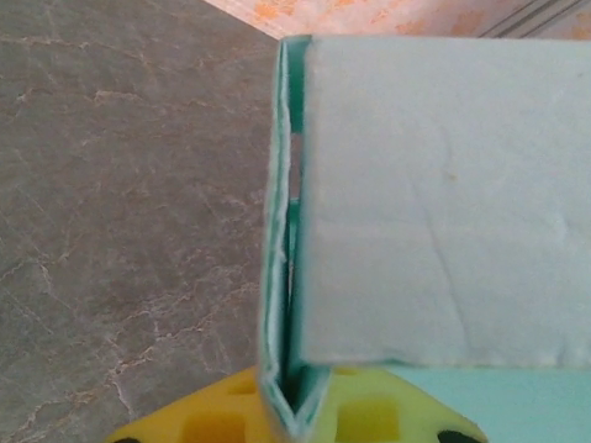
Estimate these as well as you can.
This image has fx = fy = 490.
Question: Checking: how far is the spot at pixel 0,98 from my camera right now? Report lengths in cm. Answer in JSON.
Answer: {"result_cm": 24.0}

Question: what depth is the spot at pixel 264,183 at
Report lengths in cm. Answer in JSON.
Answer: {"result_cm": 39.3}

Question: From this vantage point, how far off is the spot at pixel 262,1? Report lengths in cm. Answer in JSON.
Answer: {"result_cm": 48.5}

